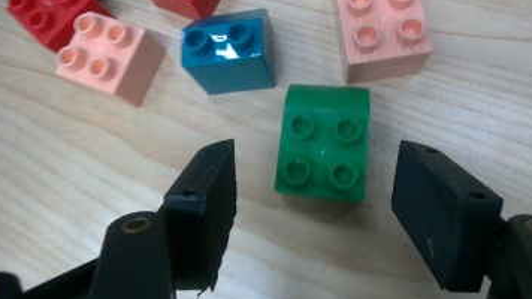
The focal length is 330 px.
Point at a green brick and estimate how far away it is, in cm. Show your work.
Pixel: (323, 142)
Edges: (319, 197), (328, 87)
Apparent size = √((328 − 319)² + (197 − 87)²) = 110 px
Physical size ≈ 4.2 cm
Distance = focal length × physical size ÷ apparent size = 330 × 4.2 ÷ 110 = 12.6 cm
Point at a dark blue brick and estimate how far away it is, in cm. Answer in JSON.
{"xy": [229, 50], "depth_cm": 12.0}
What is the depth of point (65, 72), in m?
0.139
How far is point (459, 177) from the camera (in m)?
0.076
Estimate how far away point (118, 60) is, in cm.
13.6
